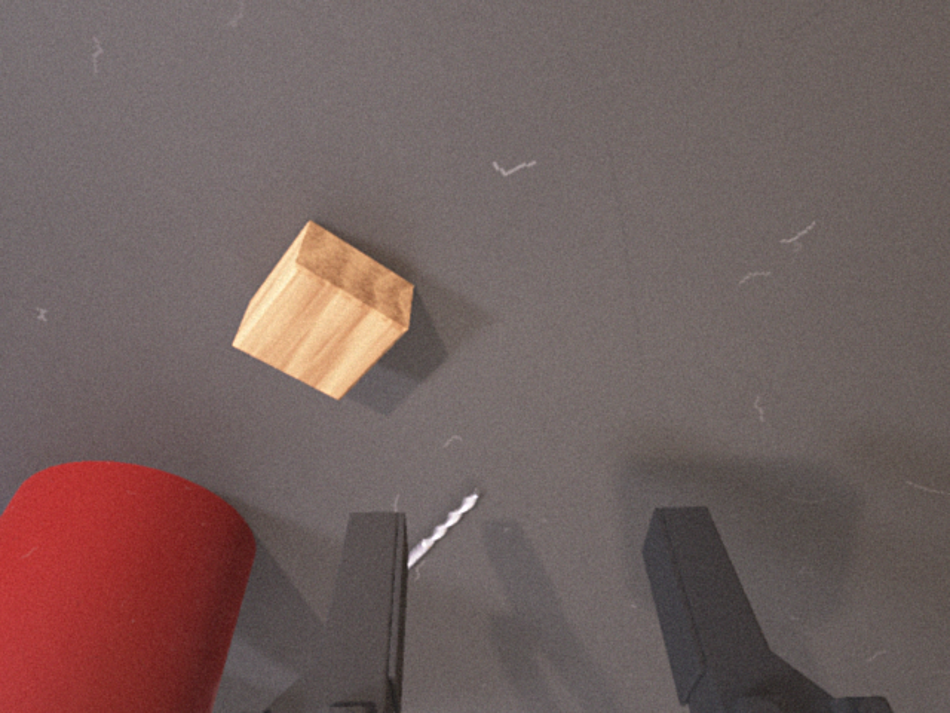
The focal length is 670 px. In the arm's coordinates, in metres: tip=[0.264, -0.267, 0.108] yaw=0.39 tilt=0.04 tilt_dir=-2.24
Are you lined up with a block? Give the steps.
Block: pixel (325, 314)
Where the gripper would land: (515, 347)
Error right in the image ≈ -0.040 m
Error up in the image ≈ 0.023 m
Image right, in the arm's axes = (cos(yaw), sin(yaw)) = (cos(0.39), sin(0.39)) = (0.925, 0.380)
Image up, in the arm's axes = (-sin(yaw), cos(yaw)) = (-0.380, 0.925)
Move = error right · image right + error up · image up = -0.040 · (0.925, 0.380) + 0.023 · (-0.380, 0.925) = (-0.046, 0.006) m
New position = tip + move = (0.264, -0.267) + (-0.046, 0.006) = (0.218, -0.261) m
Length of the move = √((-0.046)² + 0.006²) = 0.046 m
Lined up (within 0.02 m)? 0.046 ≥ 0.02, so no
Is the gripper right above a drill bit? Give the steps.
Drill bit: pixel (441, 528)
Where the gripper would land: (515, 347)
Error right in the image ≈ -0.020 m
Error up in the image ≈ -0.073 m
Image right, in the arm's axes = (cos(yaw), sin(yaw)) = (cos(0.39), sin(0.39)) = (0.925, 0.380)
Image up, in the arm's axes = (-sin(yaw), cos(yaw)) = (-0.380, 0.925)
Move = error right · image right + error up · image up = -0.020 · (0.925, 0.380) + (-0.073) · (-0.380, 0.925) = (0.009, -0.075) m
New position = tip + move = (0.264, -0.267) + (0.009, -0.075) = (0.273, -0.342) m
Length of the move = √(0.009² + (-0.075)²) = 0.076 m
Lined up (within 0.02 m)? 0.076 ≥ 0.02, so no
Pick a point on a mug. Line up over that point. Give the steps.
Mug: pixel (118, 591)
Where the gripper would land: (515, 347)
Error right in the image ≈ -0.099 m
Error up in the image ≈ -0.050 m
Image right, in the arm's axes = (cos(yaw), sin(yaw)) = (cos(0.39), sin(0.39)) = (0.925, 0.380)
Image up, in the arm's axes = (-sin(yaw), cos(yaw)) = (-0.380, 0.925)
Move = error right · image right + error up · image up = -0.099 · (0.925, 0.380) + (-0.050) · (-0.380, 0.925) = (-0.073, -0.084) m
New position = tip + move = (0.264, -0.267) + (-0.073, -0.084) = (0.191, -0.351) m
Length of the move = √((-0.073)² + (-0.084)²) = 0.111 m
Lined up already (within 0.02 m)? 0.111 ≥ 0.02, so no
